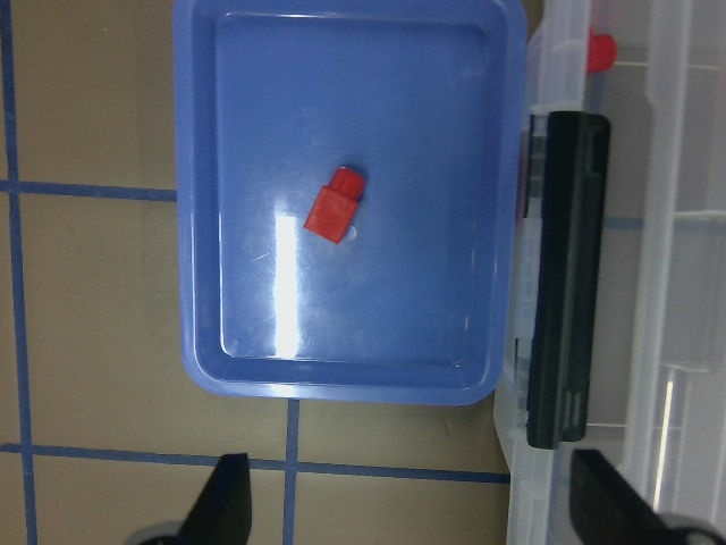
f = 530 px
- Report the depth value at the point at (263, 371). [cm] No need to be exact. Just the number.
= 45
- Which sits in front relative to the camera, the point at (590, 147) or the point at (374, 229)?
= point at (590, 147)
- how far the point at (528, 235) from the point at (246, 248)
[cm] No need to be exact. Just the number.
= 25
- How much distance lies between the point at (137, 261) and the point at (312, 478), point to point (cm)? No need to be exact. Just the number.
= 25
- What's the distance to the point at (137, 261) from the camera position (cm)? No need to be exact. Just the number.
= 45
